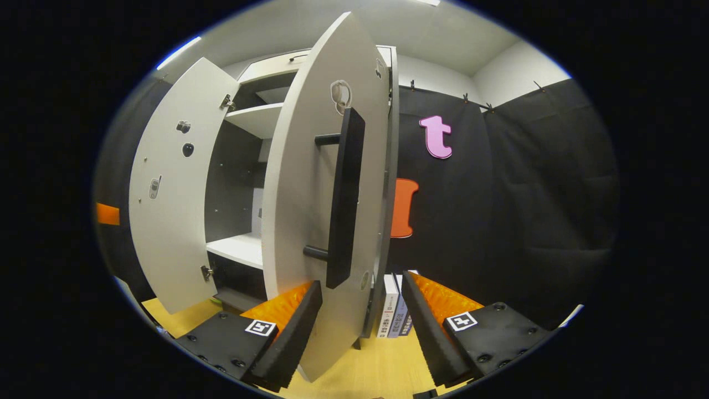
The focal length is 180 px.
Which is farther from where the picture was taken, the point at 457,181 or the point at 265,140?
the point at 457,181

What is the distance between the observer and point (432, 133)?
85.8cm

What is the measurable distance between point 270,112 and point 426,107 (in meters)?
0.908

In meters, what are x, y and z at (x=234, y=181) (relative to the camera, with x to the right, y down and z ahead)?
(-0.431, -0.090, 0.523)

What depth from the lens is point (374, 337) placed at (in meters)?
0.503

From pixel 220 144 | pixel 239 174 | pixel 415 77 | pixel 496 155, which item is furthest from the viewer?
pixel 415 77

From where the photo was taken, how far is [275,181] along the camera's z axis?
0.119m

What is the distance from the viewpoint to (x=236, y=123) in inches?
17.16

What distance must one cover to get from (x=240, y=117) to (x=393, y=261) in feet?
3.104

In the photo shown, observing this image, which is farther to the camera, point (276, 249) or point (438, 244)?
point (438, 244)

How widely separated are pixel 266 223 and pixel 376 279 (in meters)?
0.327

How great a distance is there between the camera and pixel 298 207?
14.3 cm

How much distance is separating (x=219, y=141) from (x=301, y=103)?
0.470 m

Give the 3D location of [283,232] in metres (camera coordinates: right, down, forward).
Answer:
(-0.055, 0.025, 0.128)

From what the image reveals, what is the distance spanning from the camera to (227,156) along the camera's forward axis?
454 millimetres

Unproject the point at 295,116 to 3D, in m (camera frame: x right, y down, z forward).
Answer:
(-0.049, -0.082, 0.124)

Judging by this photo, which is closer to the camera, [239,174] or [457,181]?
[239,174]

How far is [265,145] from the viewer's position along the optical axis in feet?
2.171

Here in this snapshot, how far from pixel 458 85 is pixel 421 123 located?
833 millimetres

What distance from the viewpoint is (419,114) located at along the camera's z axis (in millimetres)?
870

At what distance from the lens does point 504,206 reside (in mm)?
719

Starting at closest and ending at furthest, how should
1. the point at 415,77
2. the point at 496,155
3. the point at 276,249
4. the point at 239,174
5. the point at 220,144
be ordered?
1. the point at 276,249
2. the point at 220,144
3. the point at 239,174
4. the point at 496,155
5. the point at 415,77

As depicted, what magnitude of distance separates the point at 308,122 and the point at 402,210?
742 millimetres
